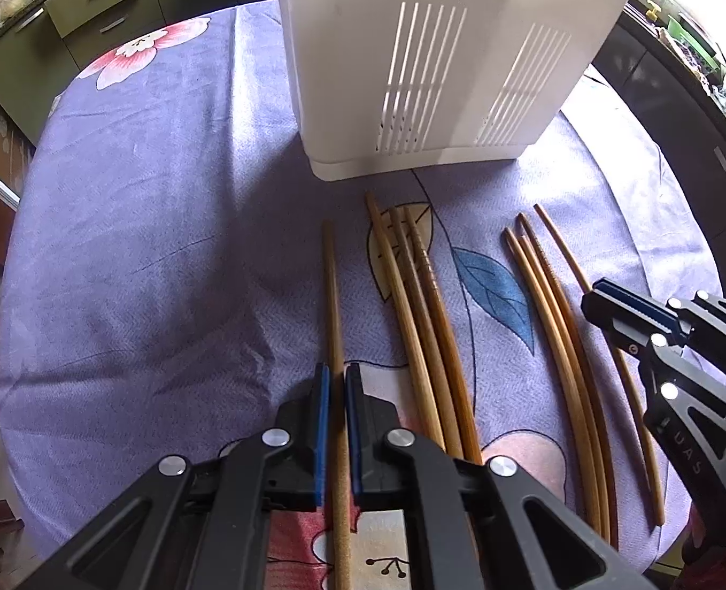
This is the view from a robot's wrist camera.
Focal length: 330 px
Operator: Give me the range from the camera to the surface at (324, 74). (in m) Return JSON.
Robot: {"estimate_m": 0.09}
Operator: The surface at (478, 237) — depth, in m? Return JSON.
Robot: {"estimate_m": 0.16}
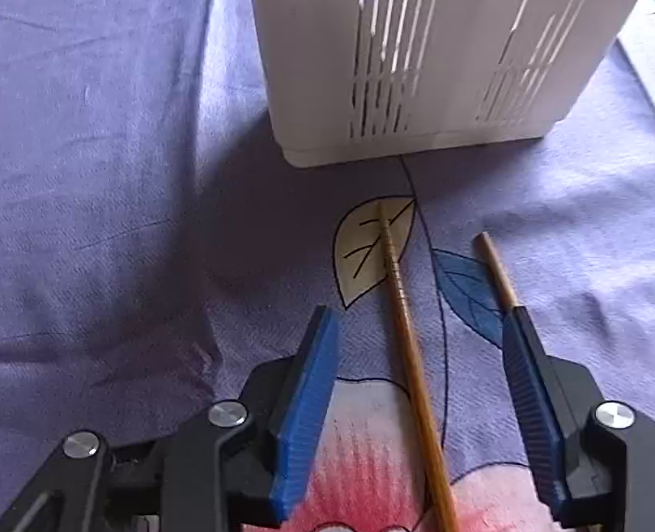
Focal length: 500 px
Operator: Give me the range from the camera to the surface at (282, 159). (in m) Return JSON.
Robot: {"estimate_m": 0.22}
Operator: The surface at (546, 403) — depth, in m? Return JSON.
Robot: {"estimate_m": 0.08}
